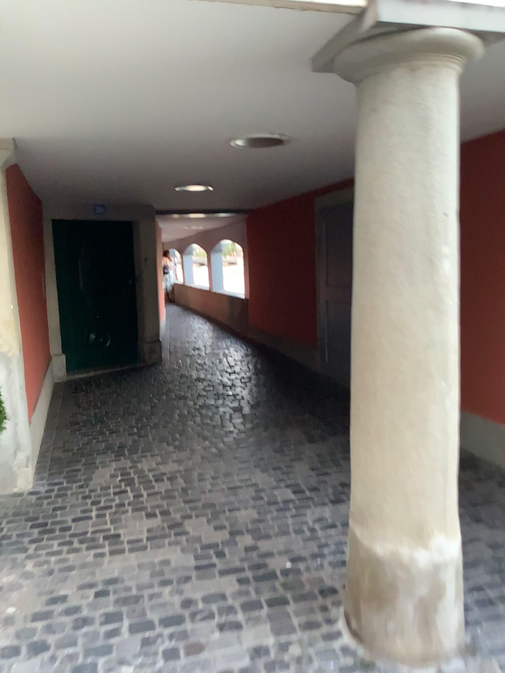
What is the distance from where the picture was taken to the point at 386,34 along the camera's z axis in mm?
1741

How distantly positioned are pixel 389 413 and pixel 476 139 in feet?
8.48

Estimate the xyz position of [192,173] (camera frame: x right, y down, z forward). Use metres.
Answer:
(-0.51, -1.33, 4.76)

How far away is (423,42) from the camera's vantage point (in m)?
1.74

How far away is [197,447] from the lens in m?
4.20

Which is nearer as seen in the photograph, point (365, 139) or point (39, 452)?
point (365, 139)

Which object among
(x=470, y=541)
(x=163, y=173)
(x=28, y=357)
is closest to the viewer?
(x=470, y=541)

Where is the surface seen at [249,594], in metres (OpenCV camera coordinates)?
(-0.01, 1.14, 2.41)

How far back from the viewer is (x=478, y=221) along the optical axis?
3863 millimetres

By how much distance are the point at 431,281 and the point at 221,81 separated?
1.21 meters

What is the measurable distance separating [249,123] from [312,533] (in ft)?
7.29

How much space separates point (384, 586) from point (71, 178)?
3822mm

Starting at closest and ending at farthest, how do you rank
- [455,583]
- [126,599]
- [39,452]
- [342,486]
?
[455,583]
[126,599]
[342,486]
[39,452]

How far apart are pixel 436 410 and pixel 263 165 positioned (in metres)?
3.15

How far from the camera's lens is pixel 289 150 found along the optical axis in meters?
3.94

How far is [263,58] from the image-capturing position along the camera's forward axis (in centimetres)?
206

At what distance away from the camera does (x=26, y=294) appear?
396 centimetres

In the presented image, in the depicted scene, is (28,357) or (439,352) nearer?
(439,352)

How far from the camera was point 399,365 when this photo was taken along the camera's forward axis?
193cm

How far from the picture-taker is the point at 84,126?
2922 mm

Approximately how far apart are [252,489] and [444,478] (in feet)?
5.46

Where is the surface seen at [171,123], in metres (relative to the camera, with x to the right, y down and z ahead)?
(-0.43, -1.09, 2.95)

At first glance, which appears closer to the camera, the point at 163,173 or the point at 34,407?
the point at 34,407
